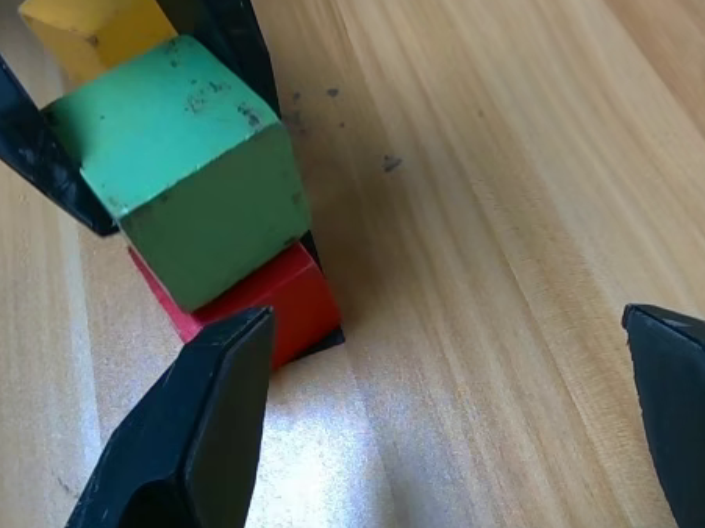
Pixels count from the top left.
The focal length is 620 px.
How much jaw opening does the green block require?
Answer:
4.0 cm.
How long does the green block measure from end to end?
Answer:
5.6 cm.
